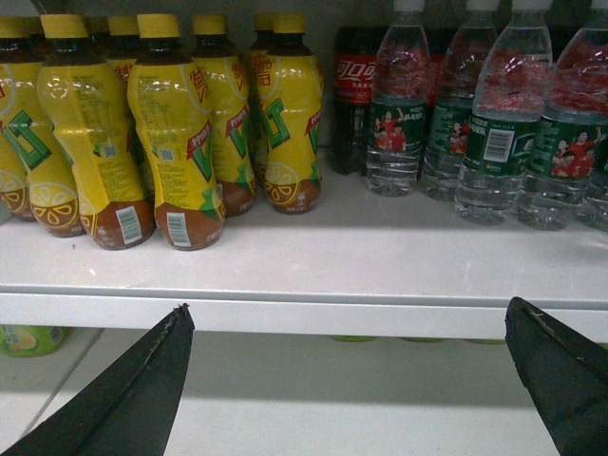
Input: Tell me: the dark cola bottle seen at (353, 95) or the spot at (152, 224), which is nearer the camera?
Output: The spot at (152, 224) is closer to the camera.
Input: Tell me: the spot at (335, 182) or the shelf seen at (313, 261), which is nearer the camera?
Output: The shelf seen at (313, 261) is closer to the camera.
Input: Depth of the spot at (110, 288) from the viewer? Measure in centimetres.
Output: Its depth is about 32.9 centimetres.
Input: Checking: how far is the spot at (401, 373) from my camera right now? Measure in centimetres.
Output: The camera is 55.2 centimetres from the spot at (401, 373).
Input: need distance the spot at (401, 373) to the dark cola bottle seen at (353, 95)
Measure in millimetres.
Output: approx 391 millimetres
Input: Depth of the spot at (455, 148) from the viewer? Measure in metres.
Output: About 0.436 metres.
